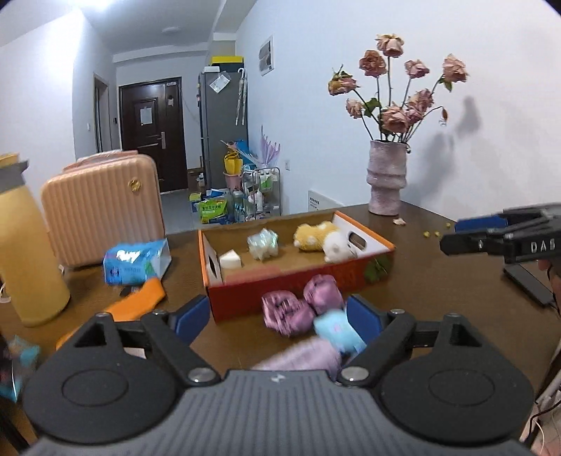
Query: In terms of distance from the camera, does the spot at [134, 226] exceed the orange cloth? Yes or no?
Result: yes
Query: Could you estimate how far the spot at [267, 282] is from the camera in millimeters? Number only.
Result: 367
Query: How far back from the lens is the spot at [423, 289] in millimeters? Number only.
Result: 422
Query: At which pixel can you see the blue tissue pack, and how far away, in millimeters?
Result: [136, 261], 453 millimetres
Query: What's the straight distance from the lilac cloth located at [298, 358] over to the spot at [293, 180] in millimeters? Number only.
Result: 1844
